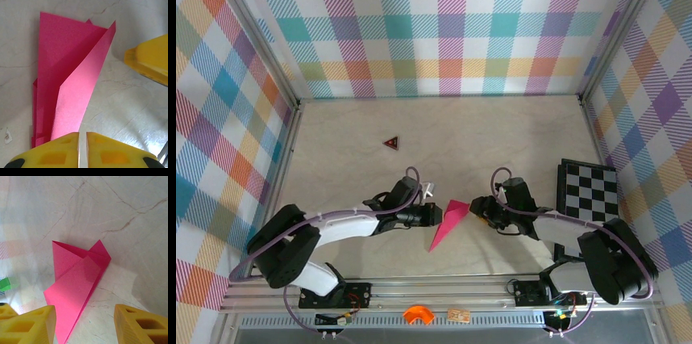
How much further along its pointing direction must the tool tip go to reach the level of the paper plane @ column 71, row 86? Tell me briefly.
Answer:
About 5.1 cm.
Give the lateral move that would center the gripper on the paper plane @ column 71, row 86. Tell me briefly.
Answer:
0.9 cm left, roughly.
Quick one: in the hand's frame, is the paper plane @ column 71, row 86 up or down from the tool line, and how far? Answer in a sentence.
Answer:
Shift 0.7 cm up to line up.
